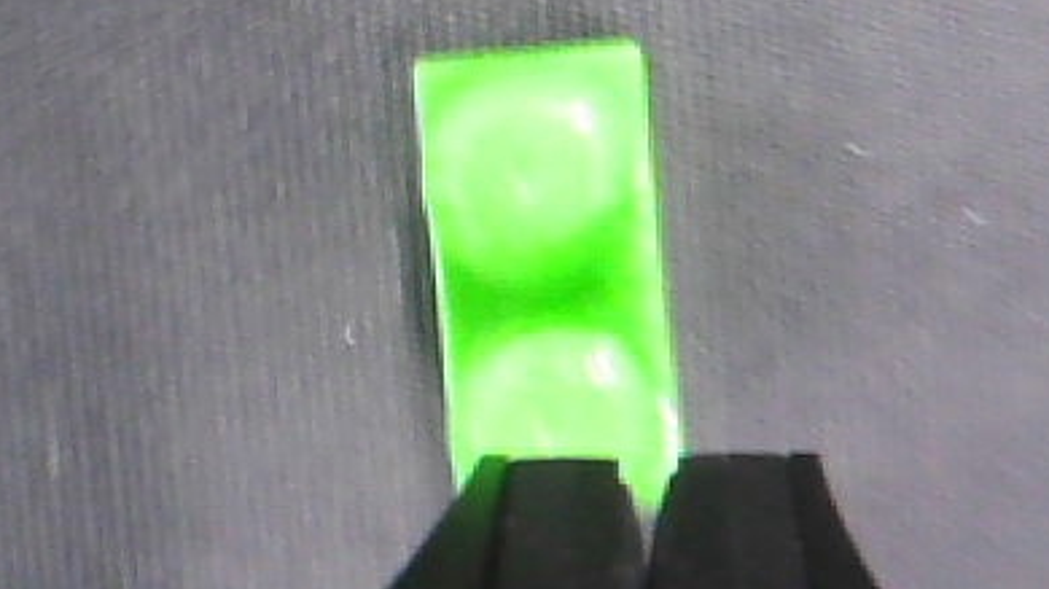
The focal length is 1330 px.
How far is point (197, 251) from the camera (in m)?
0.207
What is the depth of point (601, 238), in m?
0.170
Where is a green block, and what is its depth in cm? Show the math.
Location: (539, 165)
Edge pixels: (438, 291), (663, 269)
Apparent size = √((663 - 438)² + (291 - 269)²) = 226 px
True size ≈ 3.0 cm
Depth = focal length · true size / apparent size = 1330 · 3.0 / 226 = 17.7 cm
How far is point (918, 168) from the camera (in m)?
0.202
